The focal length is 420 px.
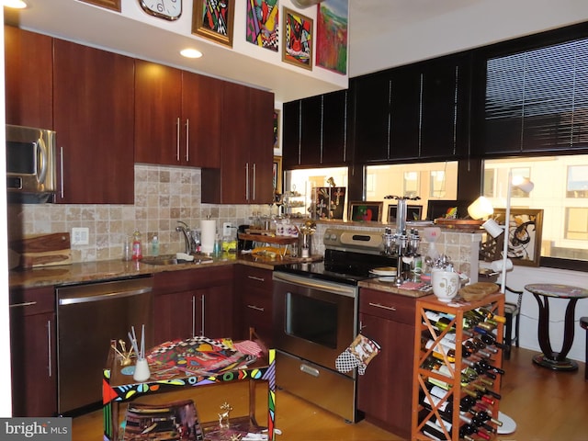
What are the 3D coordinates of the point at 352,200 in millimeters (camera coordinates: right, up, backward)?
(662, 224, -4707)

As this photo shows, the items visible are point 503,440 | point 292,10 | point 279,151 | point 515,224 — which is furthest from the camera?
point 279,151

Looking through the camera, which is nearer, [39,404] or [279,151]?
[39,404]

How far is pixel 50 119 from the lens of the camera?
2605mm

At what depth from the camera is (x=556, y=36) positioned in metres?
3.37

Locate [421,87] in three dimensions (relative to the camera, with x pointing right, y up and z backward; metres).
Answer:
(1.27, 1.32, -4.13)

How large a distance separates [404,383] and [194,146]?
2.31 metres

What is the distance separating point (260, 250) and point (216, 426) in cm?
175

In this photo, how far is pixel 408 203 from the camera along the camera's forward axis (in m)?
4.24

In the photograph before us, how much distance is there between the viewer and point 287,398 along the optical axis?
2883 mm

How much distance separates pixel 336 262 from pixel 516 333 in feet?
6.60

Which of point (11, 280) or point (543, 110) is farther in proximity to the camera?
point (543, 110)

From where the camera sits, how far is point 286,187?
555 centimetres

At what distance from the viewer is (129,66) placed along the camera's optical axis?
116 inches

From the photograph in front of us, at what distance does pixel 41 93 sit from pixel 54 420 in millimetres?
2328

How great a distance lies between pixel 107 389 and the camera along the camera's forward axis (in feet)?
4.88

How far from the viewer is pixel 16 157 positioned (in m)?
2.33

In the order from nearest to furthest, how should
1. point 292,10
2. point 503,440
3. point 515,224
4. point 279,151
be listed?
point 503,440 < point 292,10 < point 515,224 < point 279,151

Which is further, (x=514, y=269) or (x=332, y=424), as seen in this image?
(x=514, y=269)

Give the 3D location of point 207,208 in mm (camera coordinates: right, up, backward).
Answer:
(-800, 114, -3824)

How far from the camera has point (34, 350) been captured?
2.36 metres

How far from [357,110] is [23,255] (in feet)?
11.4

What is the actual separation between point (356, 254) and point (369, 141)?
200 centimetres
